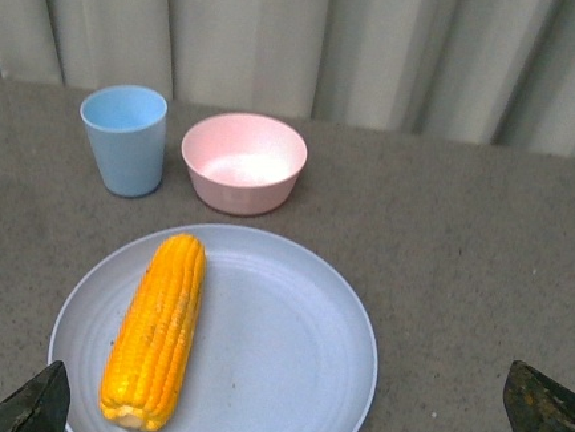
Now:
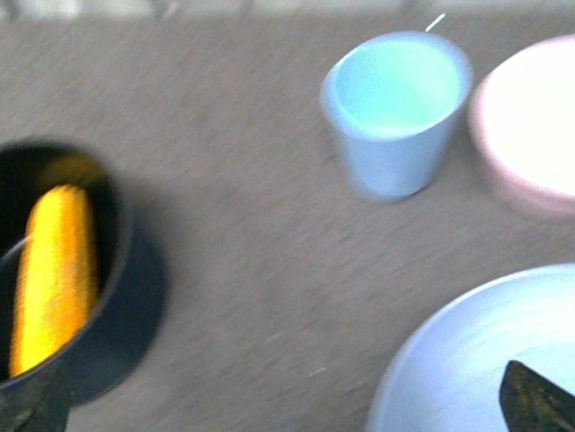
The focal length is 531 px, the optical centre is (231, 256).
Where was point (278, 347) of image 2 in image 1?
[18, 277]
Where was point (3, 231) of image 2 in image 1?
out of view
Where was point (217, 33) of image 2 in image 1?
[35, 93]
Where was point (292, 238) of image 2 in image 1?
[51, 214]
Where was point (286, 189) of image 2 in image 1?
[55, 186]
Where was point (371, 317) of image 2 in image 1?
[92, 261]
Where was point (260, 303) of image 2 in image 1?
[14, 251]
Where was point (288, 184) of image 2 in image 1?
[58, 183]
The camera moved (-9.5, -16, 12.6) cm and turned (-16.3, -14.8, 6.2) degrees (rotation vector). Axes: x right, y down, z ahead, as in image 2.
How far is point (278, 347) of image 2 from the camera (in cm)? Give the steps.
In image 1: (18, 277)
Lens distortion: small
Corrected for the turn = (18, 277) rotated by (16.3, 14.8, -6.2) degrees = (158, 141)
Disparity in y = 141 - 347 = -206 px
Pixels from centre = 141 - 256 = -115 px
Depth = (focal length * move down - pixels from centre * move ahead) / disparity = (531 * (-16) - (-115) * 12.6) / (-206) = (-8496 - (-1449)) / (-206) = -7047 / (-206) = 34.2 cm
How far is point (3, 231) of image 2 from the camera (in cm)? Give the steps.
In image 1: out of view, so can't triangulate
Estimated depth ≈ 40.0 cm
